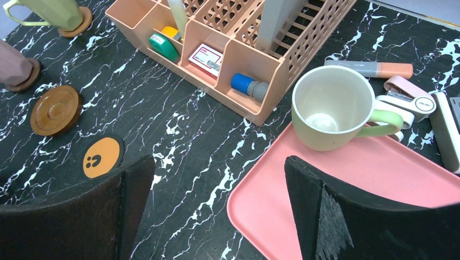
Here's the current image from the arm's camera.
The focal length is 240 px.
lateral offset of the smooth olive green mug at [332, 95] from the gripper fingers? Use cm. That's 13.8cm right.
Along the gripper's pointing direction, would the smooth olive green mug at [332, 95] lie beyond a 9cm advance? yes
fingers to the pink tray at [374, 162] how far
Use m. Close to 0.254m.
